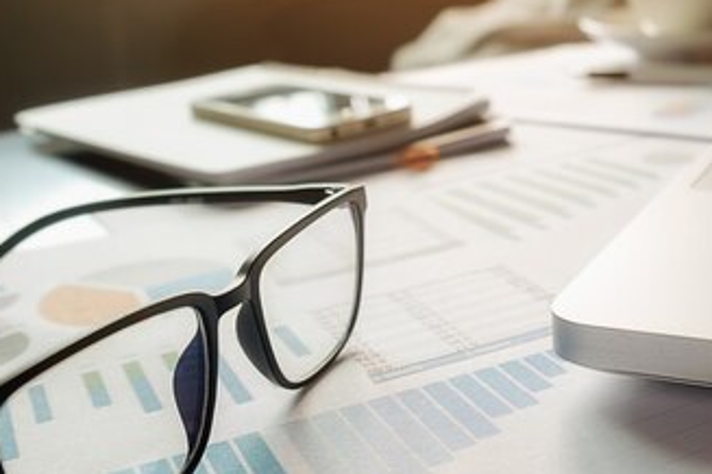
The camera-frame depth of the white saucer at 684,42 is 902 millimeters.
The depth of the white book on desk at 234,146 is 715 millimeters.
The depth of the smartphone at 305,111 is 750 millimeters.
